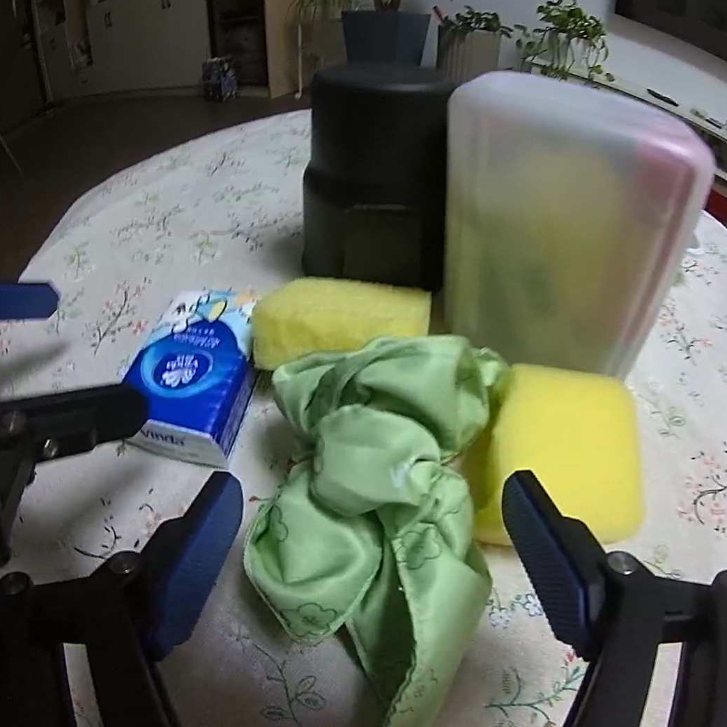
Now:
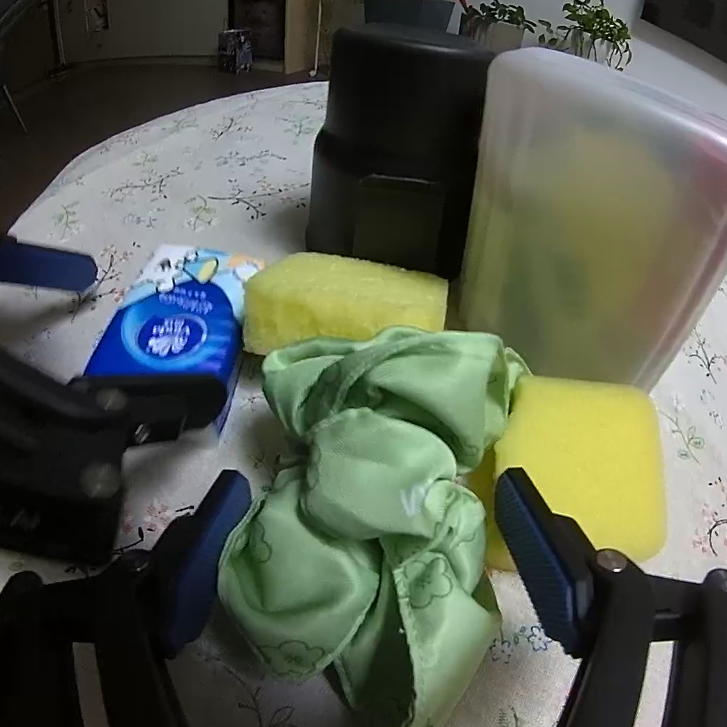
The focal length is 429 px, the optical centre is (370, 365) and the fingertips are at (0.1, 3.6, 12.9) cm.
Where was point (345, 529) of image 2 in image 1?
[348, 504]
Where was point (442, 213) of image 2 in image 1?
[421, 233]
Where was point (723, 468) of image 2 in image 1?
[706, 443]
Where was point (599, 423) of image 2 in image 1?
[573, 409]
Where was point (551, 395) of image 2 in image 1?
[531, 388]
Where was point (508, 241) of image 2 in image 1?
[479, 254]
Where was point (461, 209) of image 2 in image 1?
[437, 228]
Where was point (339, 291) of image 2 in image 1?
[334, 310]
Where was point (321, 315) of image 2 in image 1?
[319, 331]
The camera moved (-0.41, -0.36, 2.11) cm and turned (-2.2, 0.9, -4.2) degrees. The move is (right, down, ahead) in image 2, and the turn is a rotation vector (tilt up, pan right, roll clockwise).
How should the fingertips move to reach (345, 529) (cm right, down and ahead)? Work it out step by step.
In image 1: (348, 504)
Lens distortion: small
Corrected for the turn = (348, 504) rotated by (2.2, -0.9, 4.2) degrees = (332, 484)
Parallax in y = 484 − 529 = -45 px
Pixels from centre = 484 − 365 = 119 px
Depth = (focal length × move down − pixels from centre × move ahead) ÷ parallax = (429 × (-0.36) − 119 × 2.11) ÷ (-45) = (-154.44 − 251.09) ÷ (-45) = -405.53 ÷ (-45) = 9.0 cm
Right of the camera ≈ -0.5 cm
Down from the camera ≈ 3.6 cm
Offset = (right, down, depth) − fingertips = (-0.5, 3.6, 9.0) − (0.1, 3.6, 12.9) = (-0.6, 0.0, -3.9) cm
If I closed now, would that point be between the fingertips? maybe
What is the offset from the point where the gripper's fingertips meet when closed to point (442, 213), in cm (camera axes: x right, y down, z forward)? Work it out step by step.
In image 1: (421, 233)
Lens distortion: small
Corrected for the turn = (421, 233) rotated by (2.2, -0.9, 4.2) degrees = (425, 219)
Parallax in x = 425 − 442 = -17 px
Pixels from centre = 425 − 370 = 55 px
Depth = (focal length × move right − pixels from centre × move ahead) ÷ parallax = (429 × (-0.41) − 55 × 2.11) ÷ (-17) = (-175.89 − 116.05) ÷ (-17) = -291.94 ÷ (-17) = 17.2 cm
Right of the camera ≈ 3.1 cm
Down from the camera ≈ -6.5 cm
Offset = (right, down, depth) − fingertips = (3.1, -6.5, 17.2) − (0.1, 3.6, 12.9) = (3.0, -10.1, 4.3) cm
If I closed now, would that point be between the fingertips? no
